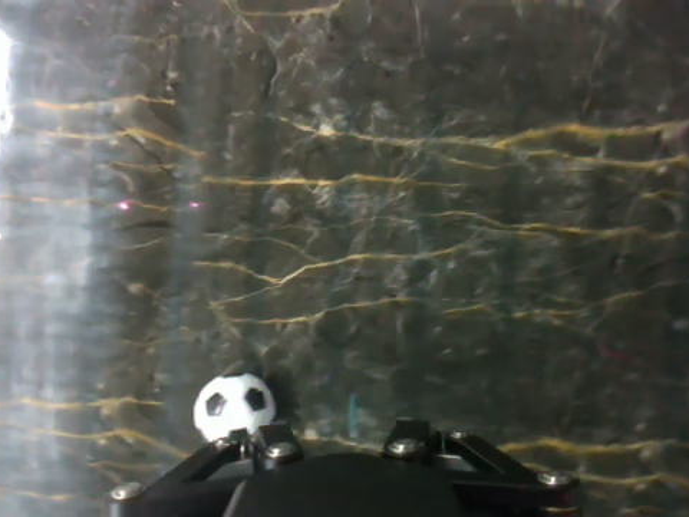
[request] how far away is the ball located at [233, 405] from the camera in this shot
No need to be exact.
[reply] Maybe 0.28 m.
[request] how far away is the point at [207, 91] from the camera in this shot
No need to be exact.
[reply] Maybe 0.31 m.
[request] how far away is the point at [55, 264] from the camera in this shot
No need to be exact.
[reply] Maybe 0.32 m.
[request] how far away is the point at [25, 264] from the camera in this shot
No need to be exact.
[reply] Maybe 0.32 m.
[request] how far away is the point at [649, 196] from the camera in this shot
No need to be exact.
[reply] Maybe 0.30 m.
